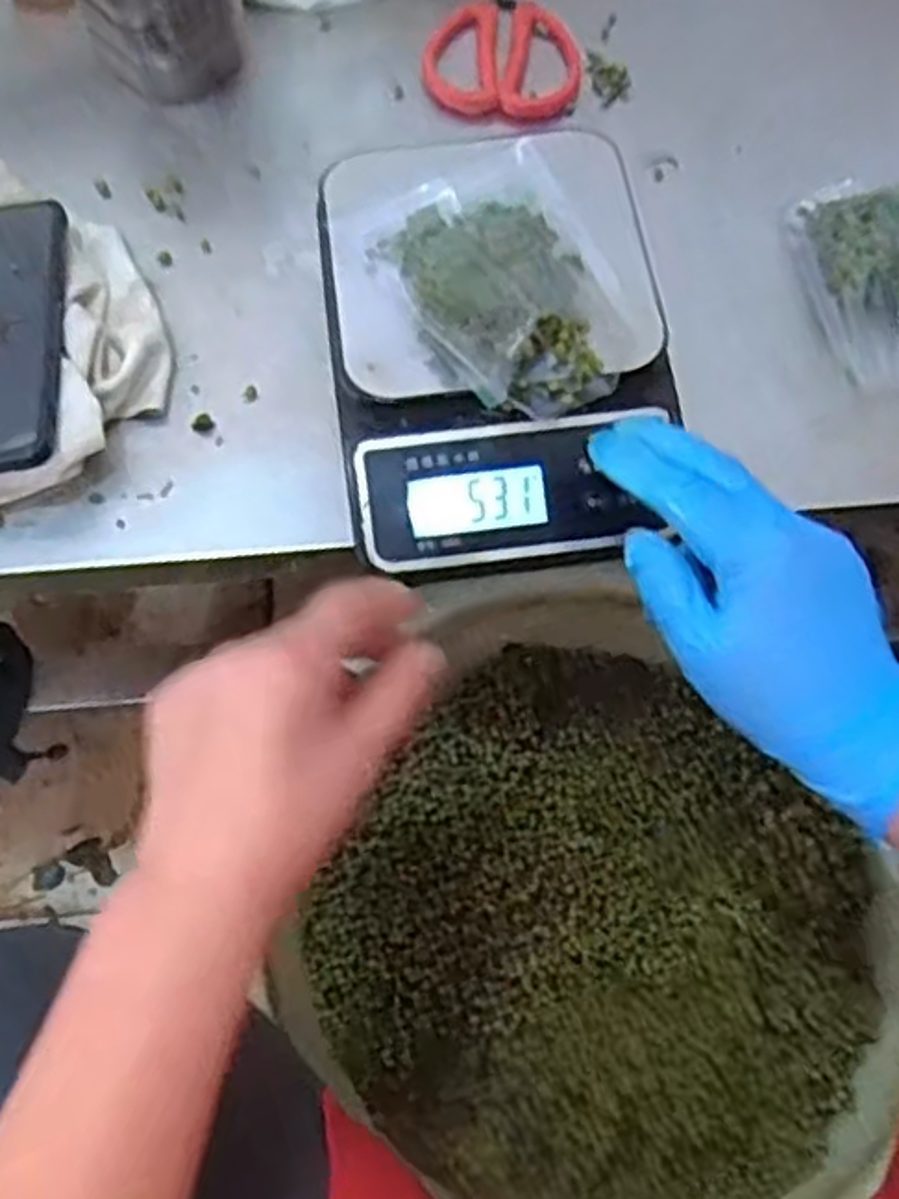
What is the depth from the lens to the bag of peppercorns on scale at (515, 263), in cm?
49.2
